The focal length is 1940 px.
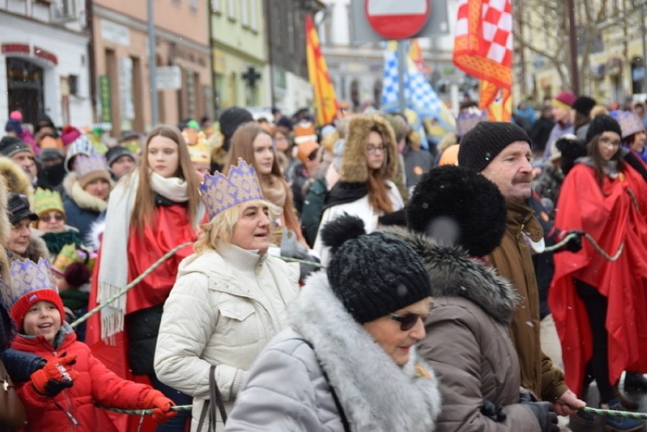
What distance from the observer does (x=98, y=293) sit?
10501 millimetres

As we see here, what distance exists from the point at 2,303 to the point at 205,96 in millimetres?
54014

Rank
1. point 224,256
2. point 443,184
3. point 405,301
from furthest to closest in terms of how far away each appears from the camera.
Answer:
point 224,256
point 443,184
point 405,301

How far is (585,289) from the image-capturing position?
12815mm

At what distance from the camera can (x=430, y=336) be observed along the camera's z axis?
215 inches

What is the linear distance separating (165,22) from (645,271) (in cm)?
4163

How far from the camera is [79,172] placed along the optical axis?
48.2 ft

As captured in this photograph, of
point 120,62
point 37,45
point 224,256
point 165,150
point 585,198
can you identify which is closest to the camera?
point 224,256

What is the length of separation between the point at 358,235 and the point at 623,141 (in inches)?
355

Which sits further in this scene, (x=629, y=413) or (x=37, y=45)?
(x=37, y=45)

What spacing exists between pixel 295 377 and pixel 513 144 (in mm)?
2915

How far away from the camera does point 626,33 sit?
50.8m

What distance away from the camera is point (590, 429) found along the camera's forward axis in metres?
12.1

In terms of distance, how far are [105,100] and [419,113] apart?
715 inches

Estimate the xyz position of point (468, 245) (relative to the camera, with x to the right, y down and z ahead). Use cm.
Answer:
(47, 10, 622)

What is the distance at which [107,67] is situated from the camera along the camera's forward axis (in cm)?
4527

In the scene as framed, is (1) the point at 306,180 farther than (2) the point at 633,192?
Yes

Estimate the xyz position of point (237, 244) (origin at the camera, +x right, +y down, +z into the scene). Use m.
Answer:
(-0.35, 0.11, 7.81)

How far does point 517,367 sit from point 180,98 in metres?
51.3

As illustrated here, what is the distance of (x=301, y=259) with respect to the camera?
10.4 metres

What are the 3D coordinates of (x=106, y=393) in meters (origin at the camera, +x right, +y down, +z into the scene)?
(-0.89, 0.73, 7.98)

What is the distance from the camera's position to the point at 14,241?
9860 mm

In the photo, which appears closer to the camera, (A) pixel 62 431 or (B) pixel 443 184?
(B) pixel 443 184
